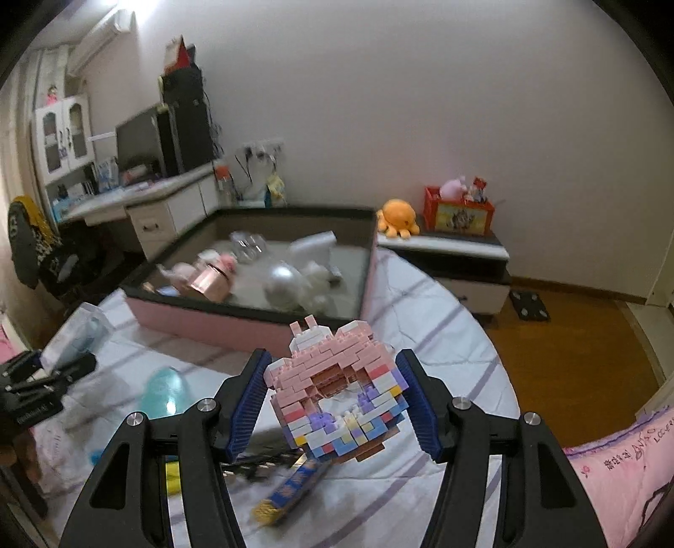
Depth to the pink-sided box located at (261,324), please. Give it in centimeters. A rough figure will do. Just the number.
20
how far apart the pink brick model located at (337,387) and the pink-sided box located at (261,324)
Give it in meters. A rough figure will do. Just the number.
0.12
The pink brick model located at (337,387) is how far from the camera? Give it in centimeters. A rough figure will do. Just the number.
10
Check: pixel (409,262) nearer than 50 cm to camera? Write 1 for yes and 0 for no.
0
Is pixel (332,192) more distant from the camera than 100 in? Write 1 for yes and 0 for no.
0
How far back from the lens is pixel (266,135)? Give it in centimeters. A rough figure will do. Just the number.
117
